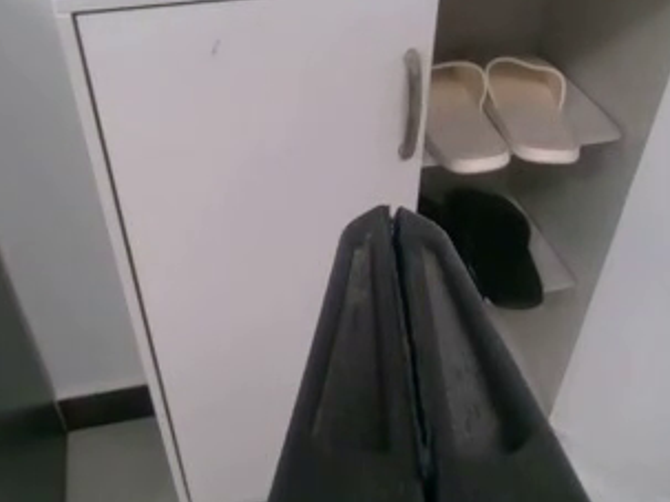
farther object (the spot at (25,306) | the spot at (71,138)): The spot at (25,306)
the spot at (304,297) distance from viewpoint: 60 cm
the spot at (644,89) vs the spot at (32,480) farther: The spot at (32,480)
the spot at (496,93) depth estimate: 67 cm
